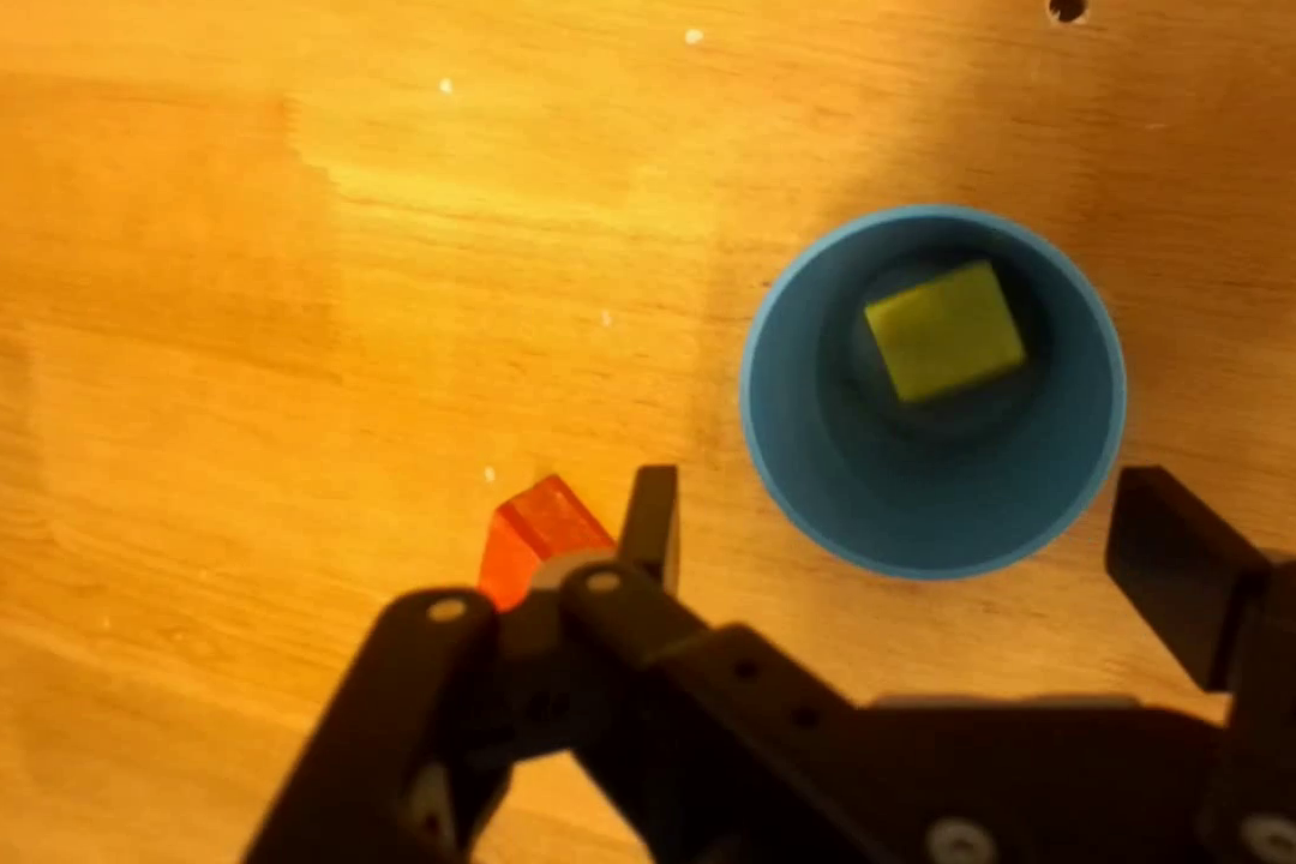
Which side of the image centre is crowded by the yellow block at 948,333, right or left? right
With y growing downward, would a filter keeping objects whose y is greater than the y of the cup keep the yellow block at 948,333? no
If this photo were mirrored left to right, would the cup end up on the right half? no
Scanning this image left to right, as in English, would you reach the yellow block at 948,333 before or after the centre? after
